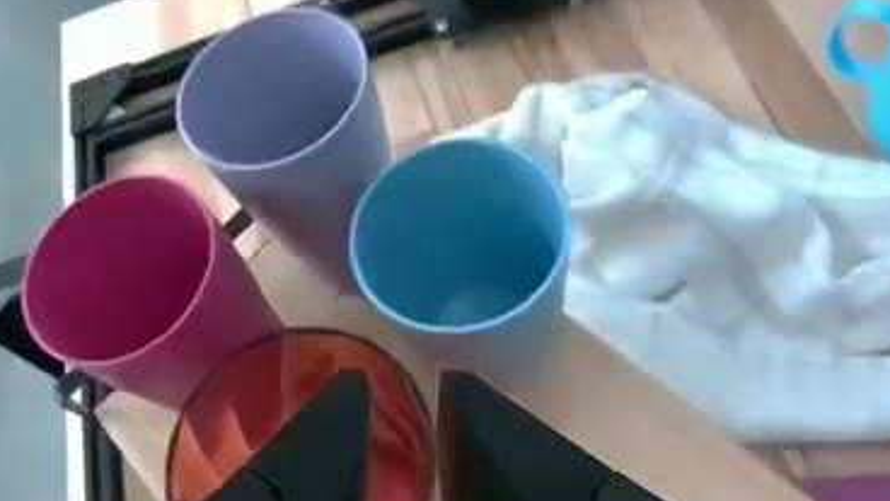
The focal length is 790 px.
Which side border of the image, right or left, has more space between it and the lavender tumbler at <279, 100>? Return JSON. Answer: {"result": "right"}
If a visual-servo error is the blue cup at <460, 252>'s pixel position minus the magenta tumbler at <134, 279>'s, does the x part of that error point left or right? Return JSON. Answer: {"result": "right"}
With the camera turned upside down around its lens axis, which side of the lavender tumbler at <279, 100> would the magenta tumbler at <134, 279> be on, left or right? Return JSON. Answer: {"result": "right"}
